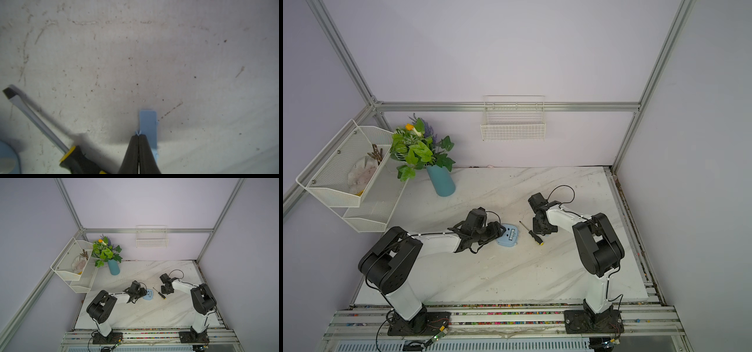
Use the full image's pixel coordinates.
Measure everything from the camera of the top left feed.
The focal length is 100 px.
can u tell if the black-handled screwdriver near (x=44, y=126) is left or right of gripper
Left
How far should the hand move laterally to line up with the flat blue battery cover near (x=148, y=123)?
Right by 10 mm
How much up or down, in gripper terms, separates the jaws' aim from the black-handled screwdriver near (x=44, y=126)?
Up by 12 mm
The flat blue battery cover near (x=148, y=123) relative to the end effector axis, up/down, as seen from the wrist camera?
Up by 12 mm
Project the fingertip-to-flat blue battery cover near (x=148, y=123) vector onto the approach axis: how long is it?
~9 mm
